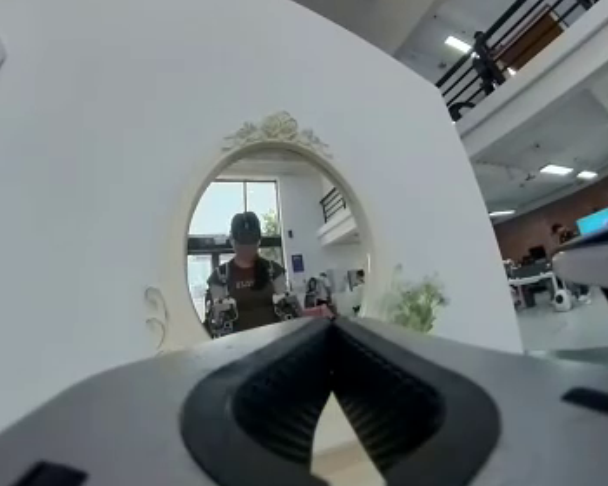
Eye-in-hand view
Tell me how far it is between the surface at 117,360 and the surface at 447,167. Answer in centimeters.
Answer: 117.8 cm
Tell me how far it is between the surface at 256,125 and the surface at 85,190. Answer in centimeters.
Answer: 44.3 cm
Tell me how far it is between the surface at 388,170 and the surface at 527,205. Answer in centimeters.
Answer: 707.7 cm
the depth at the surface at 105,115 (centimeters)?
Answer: 54.2 cm
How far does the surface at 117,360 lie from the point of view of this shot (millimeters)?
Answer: 461 mm
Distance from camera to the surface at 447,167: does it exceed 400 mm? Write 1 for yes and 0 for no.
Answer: 1
